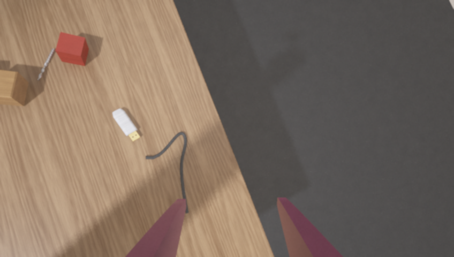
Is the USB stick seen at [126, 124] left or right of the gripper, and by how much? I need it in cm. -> Roughly 15.8 centimeters to the left.
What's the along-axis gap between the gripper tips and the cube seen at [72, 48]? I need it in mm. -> It's 223 millimeters.
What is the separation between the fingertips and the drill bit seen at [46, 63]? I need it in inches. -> The drill bit seen at [46, 63] is 14.2 inches away.
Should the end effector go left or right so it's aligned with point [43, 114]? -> Left for point [43, 114].
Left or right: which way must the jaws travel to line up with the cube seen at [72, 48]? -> I'd say left.
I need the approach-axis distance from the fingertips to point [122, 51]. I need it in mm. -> Still 282 millimeters.
